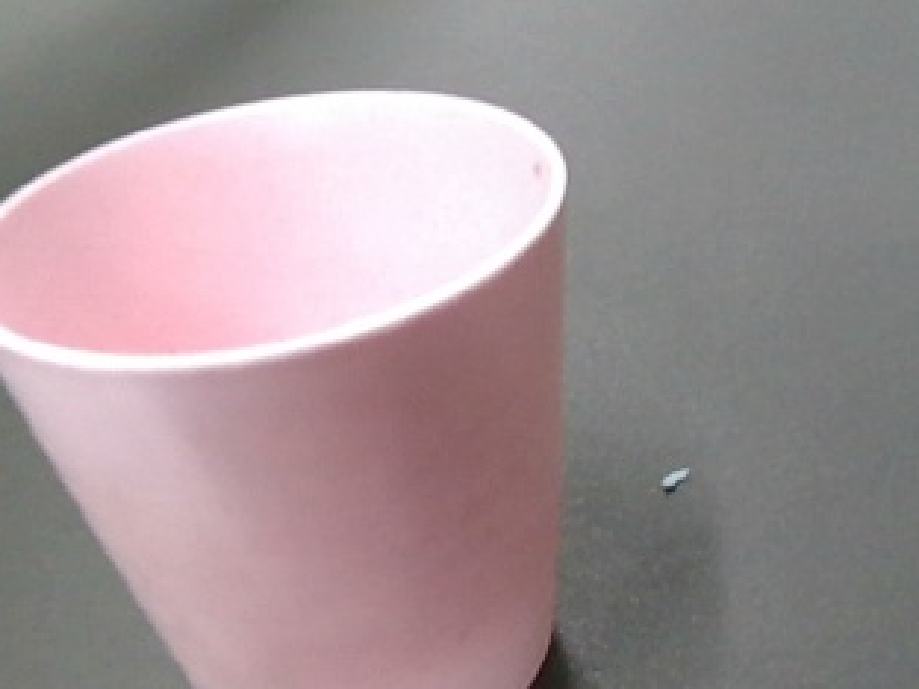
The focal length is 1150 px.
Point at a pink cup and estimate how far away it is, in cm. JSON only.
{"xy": [269, 319], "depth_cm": 18.5}
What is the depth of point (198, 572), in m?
0.135
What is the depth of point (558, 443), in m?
0.161
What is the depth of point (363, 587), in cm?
13.9
